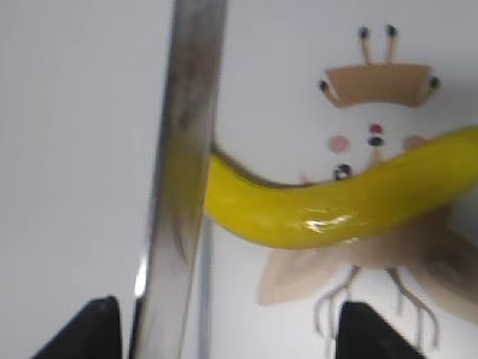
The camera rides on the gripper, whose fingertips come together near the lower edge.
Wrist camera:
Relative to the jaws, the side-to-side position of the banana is 5.2 cm to the right.
